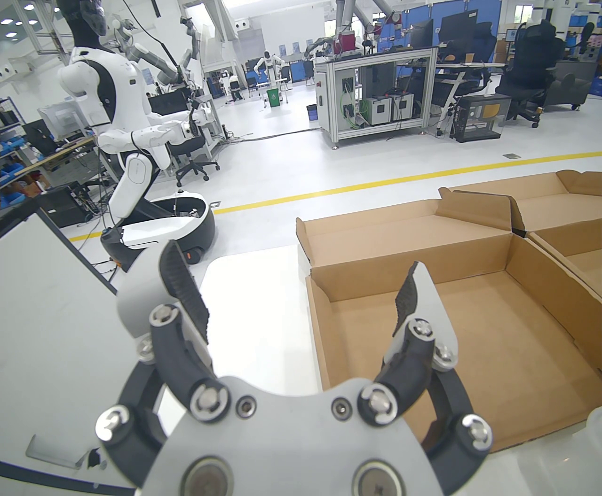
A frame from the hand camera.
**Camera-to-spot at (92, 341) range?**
44.1 centimeters

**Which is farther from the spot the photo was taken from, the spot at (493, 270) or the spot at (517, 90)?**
The spot at (517, 90)

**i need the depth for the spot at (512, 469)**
18.2 centimeters

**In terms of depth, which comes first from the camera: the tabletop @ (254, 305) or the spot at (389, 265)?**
The spot at (389, 265)

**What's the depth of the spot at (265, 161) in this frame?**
288.3 centimeters

